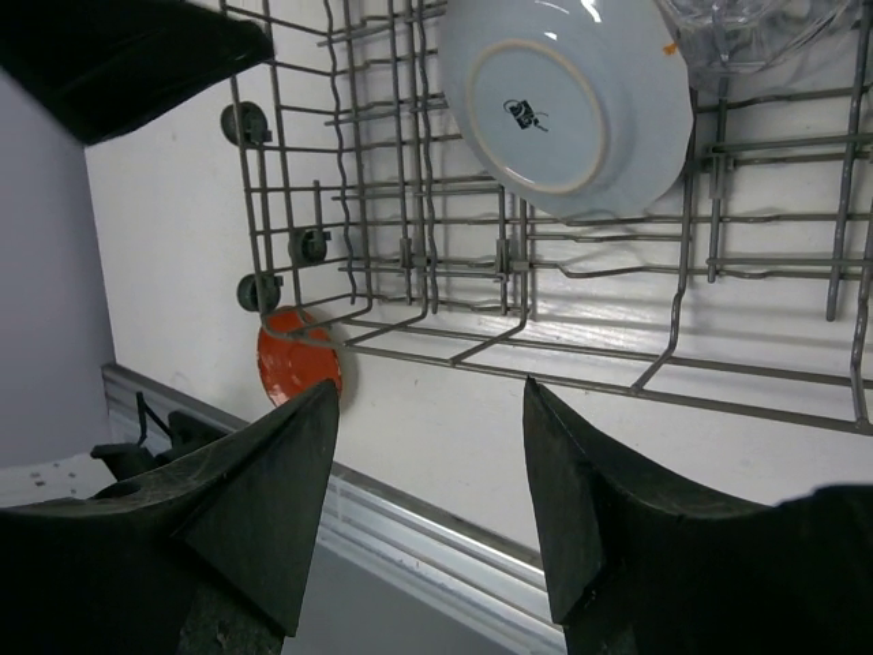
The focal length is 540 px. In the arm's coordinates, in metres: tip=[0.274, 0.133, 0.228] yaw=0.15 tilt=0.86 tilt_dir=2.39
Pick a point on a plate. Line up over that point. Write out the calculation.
Plate: at (566, 97)
Spot straight below the gripper: (654, 285)
Offset right in the image ≈ -0.026 m
Offset up in the image ≈ 0.098 m
Image right, in the arm's axes = (cos(yaw), sin(yaw)) = (cos(0.15), sin(0.15)) = (0.989, 0.149)
Image up, in the arm's axes = (-sin(yaw), cos(yaw)) = (-0.149, 0.989)
Move = offset right * image right + offset up * image up = -0.026 * (0.989, 0.149) + 0.098 * (-0.149, 0.989) = (-0.040, 0.093) m
New position = tip + move = (0.274, 0.133) + (-0.040, 0.093) = (0.234, 0.226) m
Length of the move = sqrt((-0.040)^2 + 0.093^2) = 0.101 m
Already lined up (within 0.02 m)? 0.101 >= 0.02, so no
